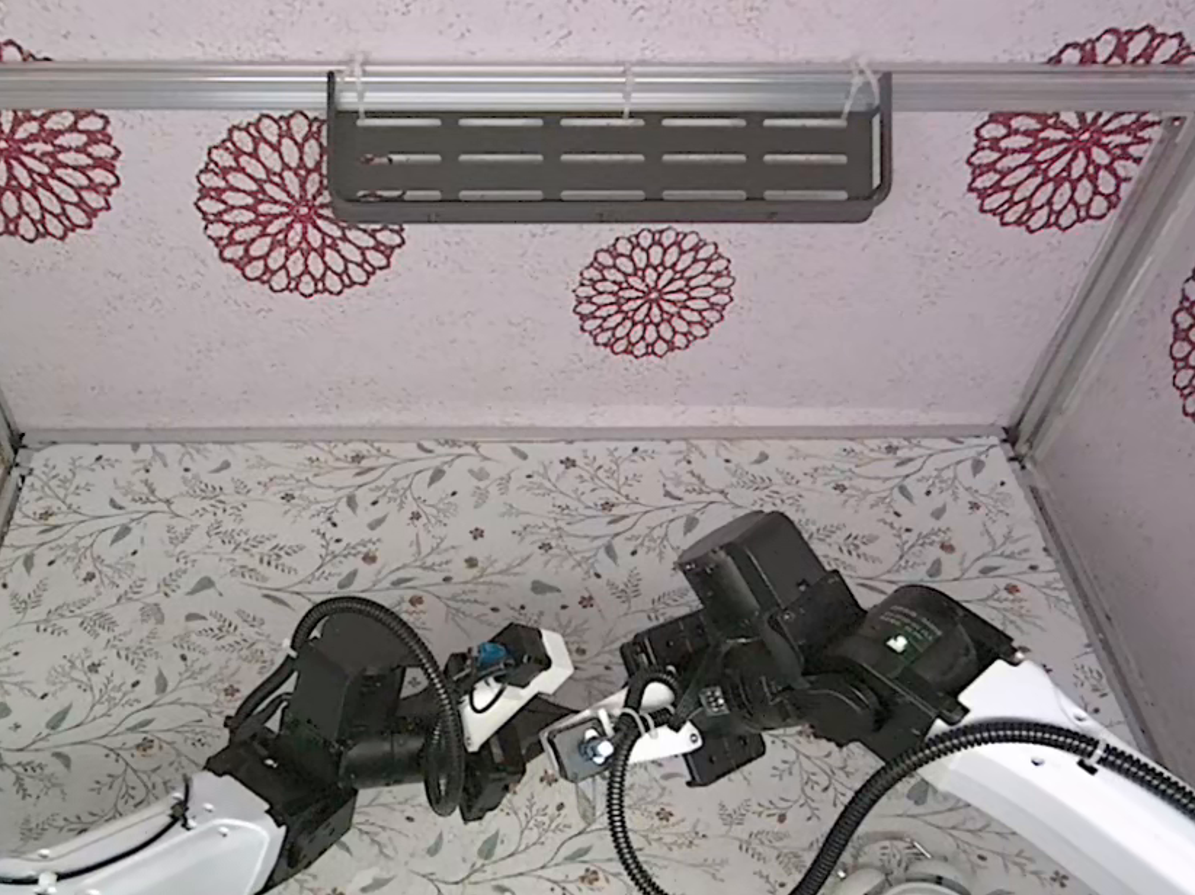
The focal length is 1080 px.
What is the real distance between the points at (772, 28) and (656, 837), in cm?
70.4
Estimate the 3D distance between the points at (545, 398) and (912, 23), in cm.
52.2
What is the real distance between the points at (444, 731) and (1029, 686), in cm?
35.3
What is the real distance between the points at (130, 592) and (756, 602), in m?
0.727
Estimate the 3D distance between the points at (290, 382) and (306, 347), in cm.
5.8
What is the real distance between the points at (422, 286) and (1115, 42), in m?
0.661
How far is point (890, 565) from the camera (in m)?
1.129
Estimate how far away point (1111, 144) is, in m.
1.019
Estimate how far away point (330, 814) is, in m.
0.646
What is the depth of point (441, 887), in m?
0.904
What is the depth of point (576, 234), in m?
1.085
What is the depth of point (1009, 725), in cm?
49.1
